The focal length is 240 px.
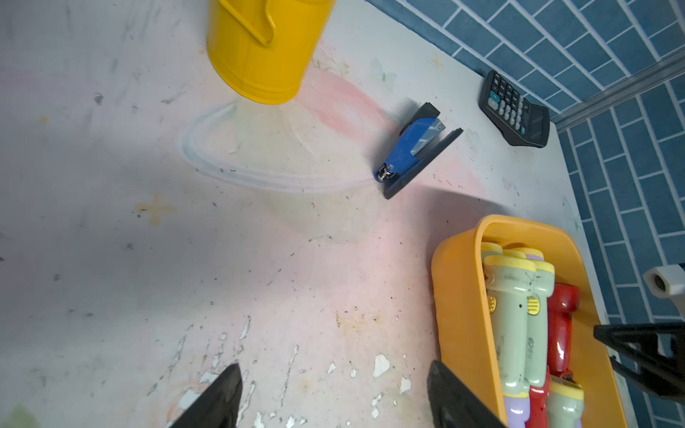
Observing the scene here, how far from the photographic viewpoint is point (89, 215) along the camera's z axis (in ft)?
0.51

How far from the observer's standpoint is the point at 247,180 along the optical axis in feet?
0.69

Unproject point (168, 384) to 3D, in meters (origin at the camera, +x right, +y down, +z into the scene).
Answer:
(-0.110, 0.096, 0.158)

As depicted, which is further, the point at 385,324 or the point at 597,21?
the point at 597,21

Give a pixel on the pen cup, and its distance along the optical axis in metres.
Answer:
[259,51], 0.186 metres

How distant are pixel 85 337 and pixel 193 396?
2.89 inches

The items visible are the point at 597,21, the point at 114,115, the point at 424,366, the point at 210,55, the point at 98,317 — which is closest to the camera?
the point at 98,317

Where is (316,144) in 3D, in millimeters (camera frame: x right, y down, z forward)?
(-20, -82, 252)

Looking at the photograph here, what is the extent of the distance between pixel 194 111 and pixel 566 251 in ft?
1.48

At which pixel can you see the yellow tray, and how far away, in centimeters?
(460,296), 23.8 centimeters

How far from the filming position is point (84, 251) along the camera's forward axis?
5.99 inches

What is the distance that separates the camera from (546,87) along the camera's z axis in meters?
0.55

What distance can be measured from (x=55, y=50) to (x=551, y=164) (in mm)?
799

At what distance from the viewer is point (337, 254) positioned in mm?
236

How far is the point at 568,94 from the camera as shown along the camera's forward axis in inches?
22.74

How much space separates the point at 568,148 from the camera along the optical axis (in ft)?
2.08

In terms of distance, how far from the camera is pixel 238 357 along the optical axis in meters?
0.18

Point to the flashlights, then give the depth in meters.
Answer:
[513,315], 0.257 meters

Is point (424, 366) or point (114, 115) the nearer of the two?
point (114, 115)

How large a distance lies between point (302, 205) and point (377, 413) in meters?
0.19
